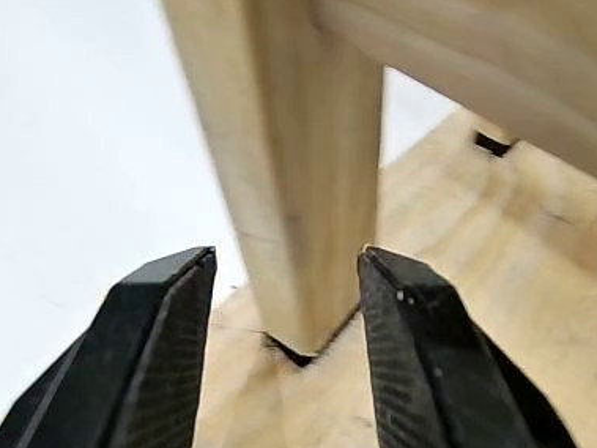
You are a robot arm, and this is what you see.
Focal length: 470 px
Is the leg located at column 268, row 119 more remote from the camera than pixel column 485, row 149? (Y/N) N
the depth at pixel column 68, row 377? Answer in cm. Around 6.0 centimetres.
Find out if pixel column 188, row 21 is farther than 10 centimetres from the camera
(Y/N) N
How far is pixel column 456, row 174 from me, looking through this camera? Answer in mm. Somewhere near 218 millimetres.
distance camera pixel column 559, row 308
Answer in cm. Close to 16.5 centimetres.
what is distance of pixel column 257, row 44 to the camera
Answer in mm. It's about 77 millimetres away.
